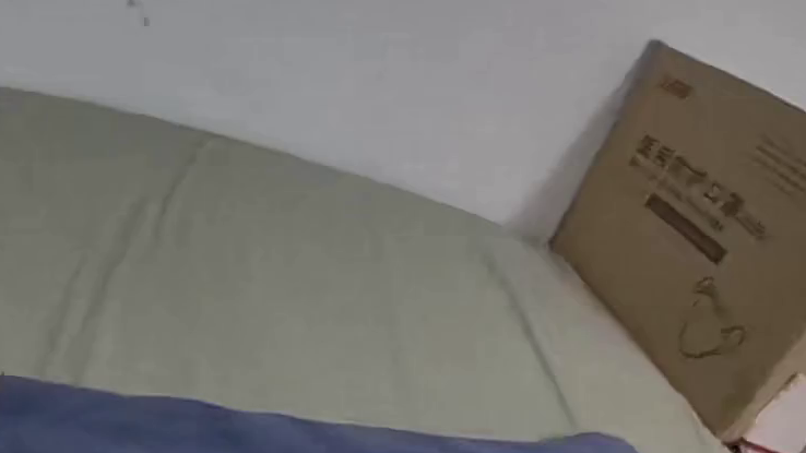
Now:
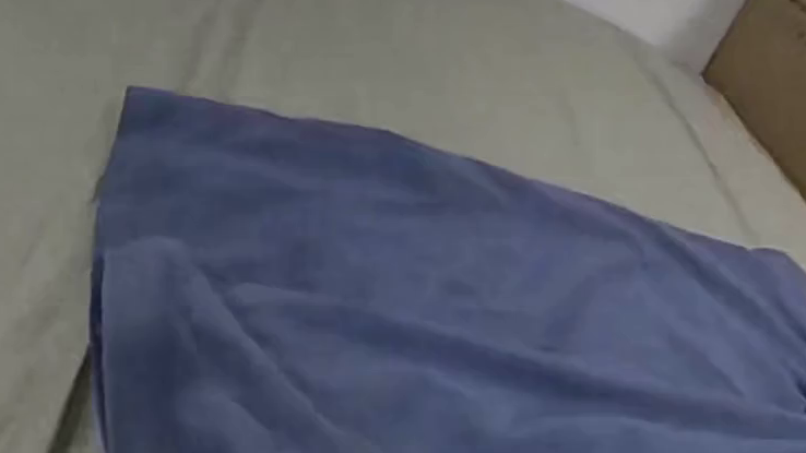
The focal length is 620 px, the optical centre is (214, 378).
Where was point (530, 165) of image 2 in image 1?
[346, 406]
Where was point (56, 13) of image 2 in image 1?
out of view
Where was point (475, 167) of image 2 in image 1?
[289, 425]
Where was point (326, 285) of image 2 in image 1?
out of view
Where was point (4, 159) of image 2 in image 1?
out of view
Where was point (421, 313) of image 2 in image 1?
out of view
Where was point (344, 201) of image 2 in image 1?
out of view
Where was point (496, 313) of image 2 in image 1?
out of view
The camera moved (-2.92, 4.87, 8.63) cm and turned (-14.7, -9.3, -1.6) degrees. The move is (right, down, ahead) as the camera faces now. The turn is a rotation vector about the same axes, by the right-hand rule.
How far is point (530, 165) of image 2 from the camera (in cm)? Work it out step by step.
Match in image 1: (346, 406)
Lens distortion: too large to triangulate
Depth ~ 36.8 cm
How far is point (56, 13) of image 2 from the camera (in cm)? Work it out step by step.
Match in image 1: out of view, so can't triangulate
Depth ~ 36.7 cm
